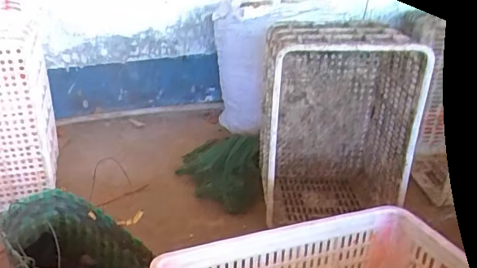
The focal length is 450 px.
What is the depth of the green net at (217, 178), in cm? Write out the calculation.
Opposite edges: (175, 172), (260, 172)
Actual size: about 28.9 cm
Size in pixels = 260 - 175 = 85 px
Distance from the camera = focal length * actual size / size in pixels = 450 * 28.9 / 85 = 153.0 cm
